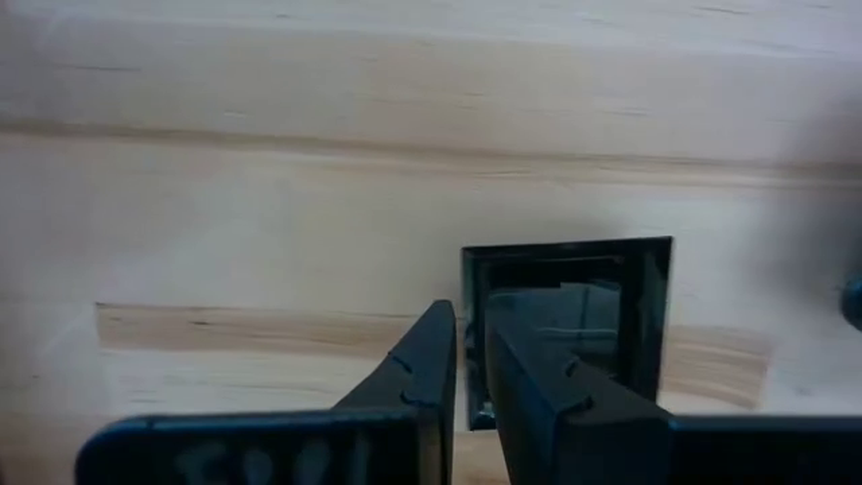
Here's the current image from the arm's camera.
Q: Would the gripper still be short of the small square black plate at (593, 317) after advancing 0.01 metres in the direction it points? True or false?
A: true
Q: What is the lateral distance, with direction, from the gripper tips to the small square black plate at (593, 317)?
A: 3.9 centimetres right
